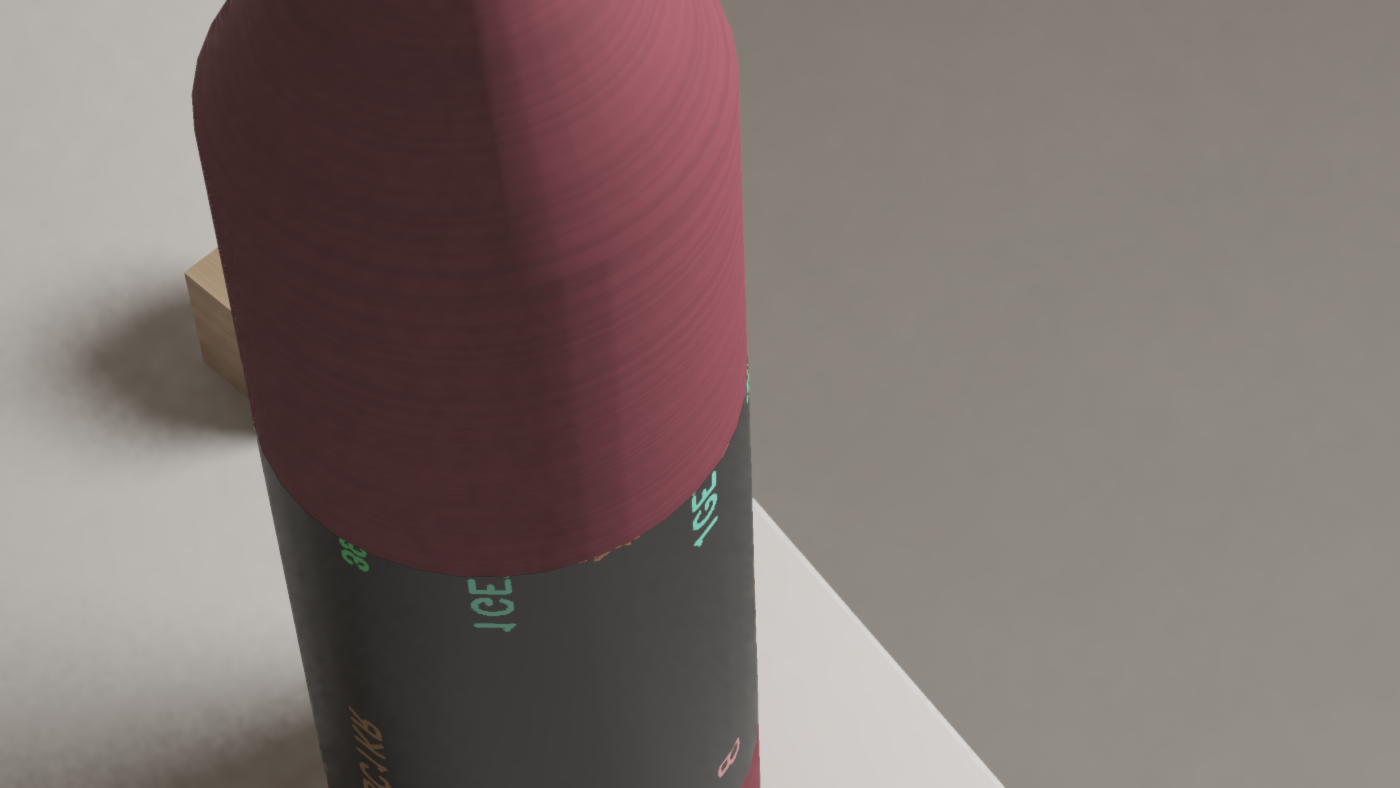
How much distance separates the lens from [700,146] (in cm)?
60.7

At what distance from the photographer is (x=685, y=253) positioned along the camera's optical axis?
24.21 inches

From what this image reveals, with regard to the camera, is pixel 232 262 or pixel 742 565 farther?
pixel 742 565

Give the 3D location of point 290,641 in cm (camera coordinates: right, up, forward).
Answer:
(-8.9, -5.4, 83.6)

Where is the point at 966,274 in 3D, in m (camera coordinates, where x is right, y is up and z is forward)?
(0.121, 0.054, 1.750)

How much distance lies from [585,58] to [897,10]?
127.2 centimetres

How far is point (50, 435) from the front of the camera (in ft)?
2.858

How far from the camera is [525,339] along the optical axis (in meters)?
0.606

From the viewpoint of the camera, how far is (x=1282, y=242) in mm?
1756

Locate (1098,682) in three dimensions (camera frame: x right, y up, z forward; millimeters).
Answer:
(167, -121, 1618)

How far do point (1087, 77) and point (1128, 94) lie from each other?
0.071 feet

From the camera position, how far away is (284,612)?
841 mm

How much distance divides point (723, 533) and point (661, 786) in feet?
0.213

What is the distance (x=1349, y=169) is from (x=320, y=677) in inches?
44.66

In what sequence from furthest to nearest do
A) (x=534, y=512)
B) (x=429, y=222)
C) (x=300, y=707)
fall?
(x=300, y=707) → (x=534, y=512) → (x=429, y=222)

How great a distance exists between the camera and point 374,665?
0.693 meters

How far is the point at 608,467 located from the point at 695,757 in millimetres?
108

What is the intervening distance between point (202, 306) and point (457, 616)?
0.213m

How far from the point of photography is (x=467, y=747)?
70.3cm

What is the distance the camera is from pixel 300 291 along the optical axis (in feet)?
1.993

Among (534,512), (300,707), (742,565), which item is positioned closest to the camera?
(534,512)

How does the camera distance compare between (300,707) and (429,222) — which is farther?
(300,707)
